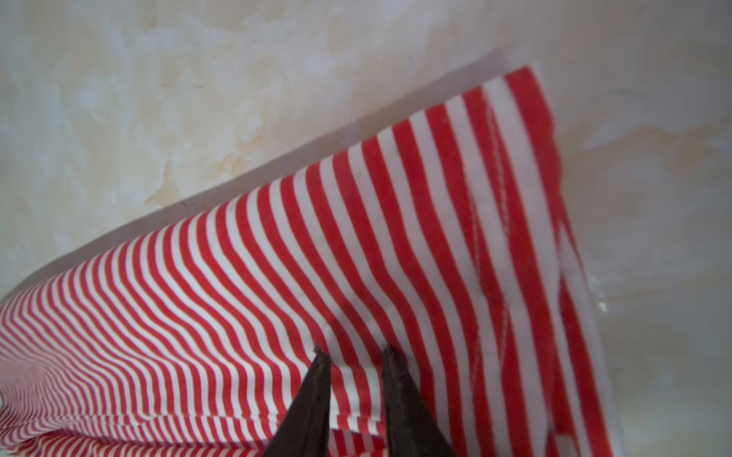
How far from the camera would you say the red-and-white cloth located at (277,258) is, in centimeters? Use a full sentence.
Along the camera's viewing axis, the red-and-white cloth located at (277,258) is 9.4 centimeters out.

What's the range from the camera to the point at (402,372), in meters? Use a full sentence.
From the lens, the point at (402,372) is about 0.079 meters away.

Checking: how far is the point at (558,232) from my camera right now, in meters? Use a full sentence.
In this image, the depth of the point at (558,232) is roughly 0.069 meters.

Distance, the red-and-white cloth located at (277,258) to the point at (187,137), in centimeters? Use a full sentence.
The straight-line distance between the red-and-white cloth located at (277,258) and the point at (187,137) is 6.1 centimeters.

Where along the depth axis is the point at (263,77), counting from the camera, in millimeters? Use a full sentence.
The camera is separated from the point at (263,77) by 90 millimeters.

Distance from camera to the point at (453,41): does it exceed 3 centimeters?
yes

